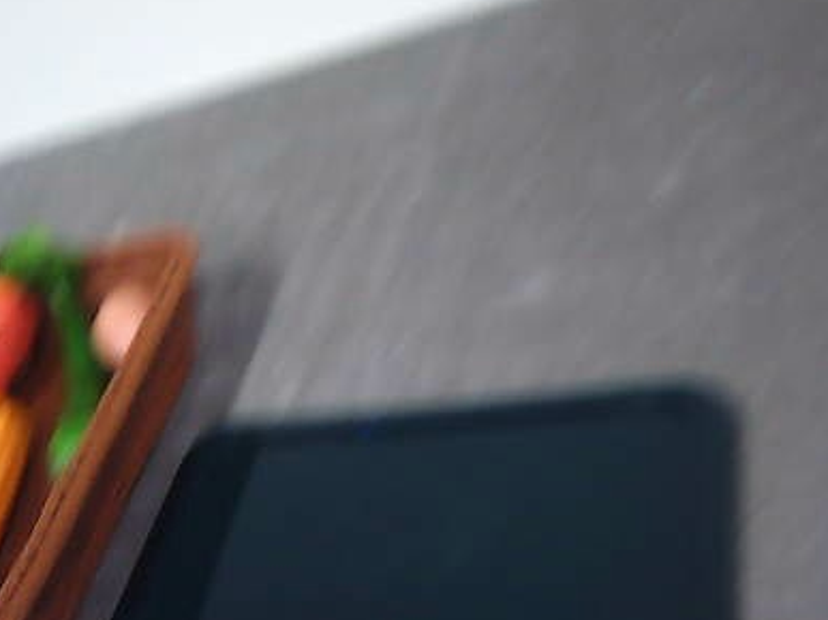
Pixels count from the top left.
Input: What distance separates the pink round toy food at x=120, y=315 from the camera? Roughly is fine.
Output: about 53cm
